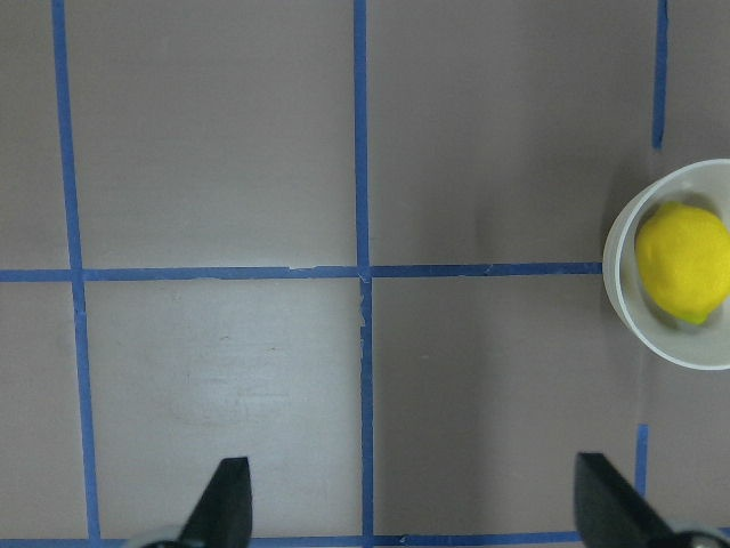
The distance from the surface at (665, 31) to the surface at (681, 391) is 30.1 cm.
In this photo, of the surface at (524, 385) and the surface at (697, 167), the one closer to the camera is the surface at (697, 167).
Measured from the camera, the surface at (594, 73) is 42.9 cm away.
The surface at (257, 101) and the surface at (594, 73) sit about 27.5 cm from each other.
